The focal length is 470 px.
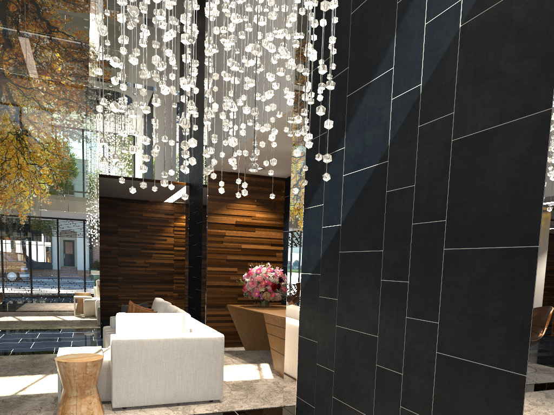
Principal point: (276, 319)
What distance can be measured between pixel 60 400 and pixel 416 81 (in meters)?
3.58

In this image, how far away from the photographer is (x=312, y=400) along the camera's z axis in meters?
3.95

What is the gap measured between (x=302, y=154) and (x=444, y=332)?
228 centimetres

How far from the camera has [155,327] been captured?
4.46m

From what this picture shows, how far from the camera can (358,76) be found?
322 centimetres

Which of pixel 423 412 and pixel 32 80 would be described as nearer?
pixel 423 412

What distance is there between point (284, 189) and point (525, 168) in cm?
591

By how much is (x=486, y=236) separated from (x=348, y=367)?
58.3 inches

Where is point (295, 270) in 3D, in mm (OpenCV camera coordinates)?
(169, -440, 4232)

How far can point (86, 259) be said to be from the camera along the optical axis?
7.93 meters

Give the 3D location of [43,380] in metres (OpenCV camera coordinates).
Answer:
(-2.60, 0.68, 5.20)

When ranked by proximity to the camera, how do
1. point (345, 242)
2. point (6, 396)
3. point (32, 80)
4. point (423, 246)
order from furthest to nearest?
point (32, 80)
point (6, 396)
point (345, 242)
point (423, 246)

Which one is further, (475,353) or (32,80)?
(32,80)

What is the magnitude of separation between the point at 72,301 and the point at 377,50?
657cm

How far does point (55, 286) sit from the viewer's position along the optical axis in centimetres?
780

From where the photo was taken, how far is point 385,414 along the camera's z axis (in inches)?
118

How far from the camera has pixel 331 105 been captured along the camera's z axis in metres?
3.58

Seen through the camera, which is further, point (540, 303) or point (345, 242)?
point (345, 242)

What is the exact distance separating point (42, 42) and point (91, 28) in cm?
71

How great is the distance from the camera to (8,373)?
17.8 feet

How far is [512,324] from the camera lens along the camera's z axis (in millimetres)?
2089

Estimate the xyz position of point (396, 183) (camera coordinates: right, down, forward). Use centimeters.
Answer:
(73, -83, 285)

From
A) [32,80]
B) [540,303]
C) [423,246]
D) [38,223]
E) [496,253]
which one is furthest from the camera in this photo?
[38,223]
